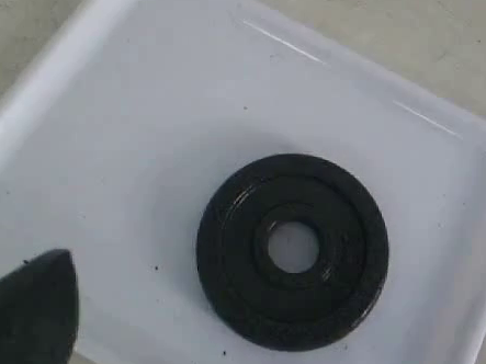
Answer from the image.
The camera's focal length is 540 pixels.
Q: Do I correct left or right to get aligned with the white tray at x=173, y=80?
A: left
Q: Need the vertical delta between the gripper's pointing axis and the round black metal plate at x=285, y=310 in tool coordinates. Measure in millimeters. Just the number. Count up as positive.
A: -88
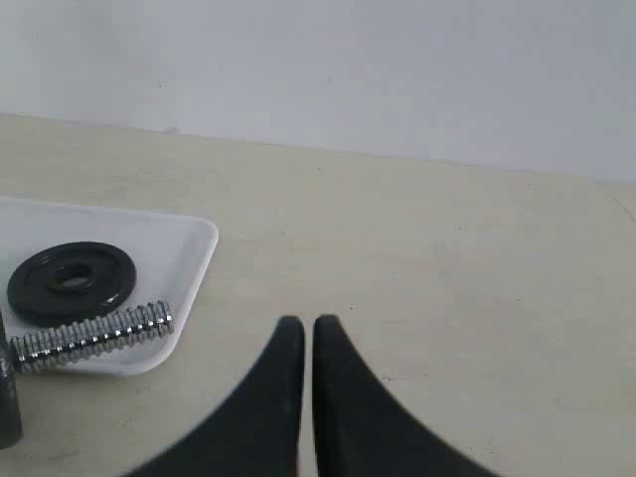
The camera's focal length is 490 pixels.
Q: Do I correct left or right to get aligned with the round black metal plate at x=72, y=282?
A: left
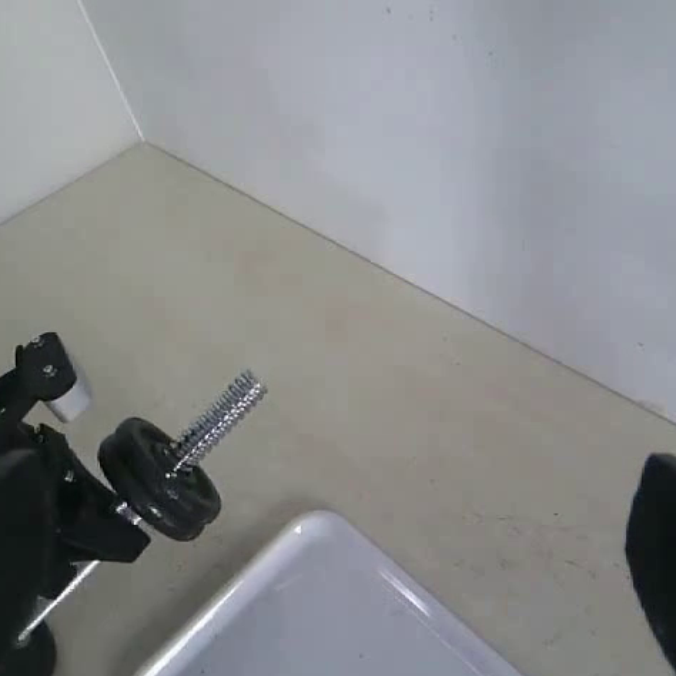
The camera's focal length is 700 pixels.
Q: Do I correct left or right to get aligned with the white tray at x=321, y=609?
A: left
